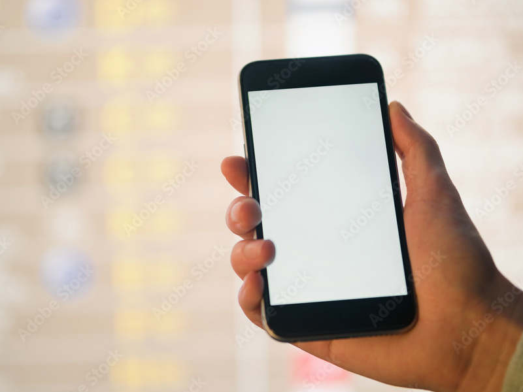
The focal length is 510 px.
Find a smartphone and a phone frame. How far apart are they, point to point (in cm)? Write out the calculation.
Smartphone: at (327, 197), depth ≈ 25.9 cm
Phone frame: at (343, 309), depth ≈ 23.9 cm
Offset in the image plane ≈ 5.2 cm
Depth offset = 25.9 - 23.9 = 2.0 cm
Straight-line distance = √(offset in the image plane² + depth offset²) = √(5.2² + 2.0²) = 5.6 cm
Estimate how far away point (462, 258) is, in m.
0.249
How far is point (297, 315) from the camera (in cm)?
23.7
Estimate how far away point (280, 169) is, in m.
0.258
